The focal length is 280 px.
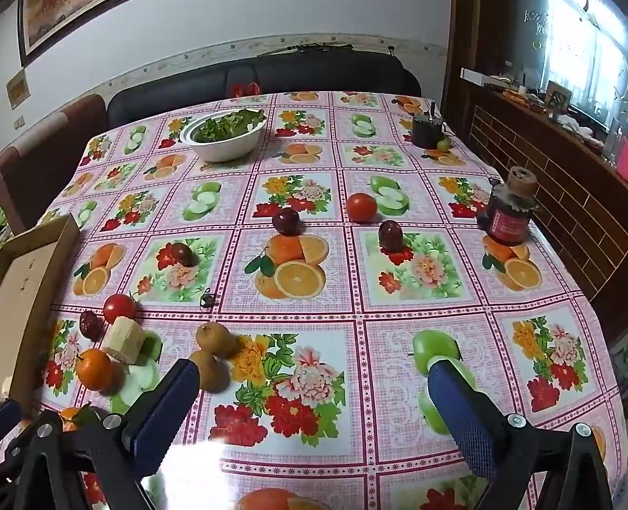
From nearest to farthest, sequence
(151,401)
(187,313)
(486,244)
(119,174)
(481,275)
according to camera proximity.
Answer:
(151,401) → (187,313) → (481,275) → (486,244) → (119,174)

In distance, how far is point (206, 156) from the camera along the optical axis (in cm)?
41.3

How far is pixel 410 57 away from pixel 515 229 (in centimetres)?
152.6

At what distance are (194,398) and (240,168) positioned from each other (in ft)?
1.23

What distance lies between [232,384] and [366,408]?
3.87 inches

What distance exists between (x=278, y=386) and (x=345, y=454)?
6.8 cm

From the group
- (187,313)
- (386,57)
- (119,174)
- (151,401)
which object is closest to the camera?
(151,401)

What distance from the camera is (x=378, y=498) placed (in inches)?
4.74

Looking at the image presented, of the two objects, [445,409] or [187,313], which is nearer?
[445,409]

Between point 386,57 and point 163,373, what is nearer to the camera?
point 163,373

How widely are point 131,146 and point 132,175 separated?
122 mm

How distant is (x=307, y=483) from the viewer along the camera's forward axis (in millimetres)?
131

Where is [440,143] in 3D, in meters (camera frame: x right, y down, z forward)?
(0.232, -0.211, 0.455)

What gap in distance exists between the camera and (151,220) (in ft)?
1.10

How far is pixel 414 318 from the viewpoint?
8.74 inches

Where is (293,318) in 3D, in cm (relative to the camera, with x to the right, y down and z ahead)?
(-1.7, 5.2, 22.6)

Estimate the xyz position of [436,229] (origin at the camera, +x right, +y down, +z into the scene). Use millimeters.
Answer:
(142, -32, 305)

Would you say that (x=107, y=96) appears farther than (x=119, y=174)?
Yes

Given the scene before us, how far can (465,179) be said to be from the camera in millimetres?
377

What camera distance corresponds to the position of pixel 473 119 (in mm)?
1122

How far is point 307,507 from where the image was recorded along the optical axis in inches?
4.66

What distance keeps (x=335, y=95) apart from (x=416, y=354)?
57.7 cm

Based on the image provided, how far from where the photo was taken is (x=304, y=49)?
131.6 cm
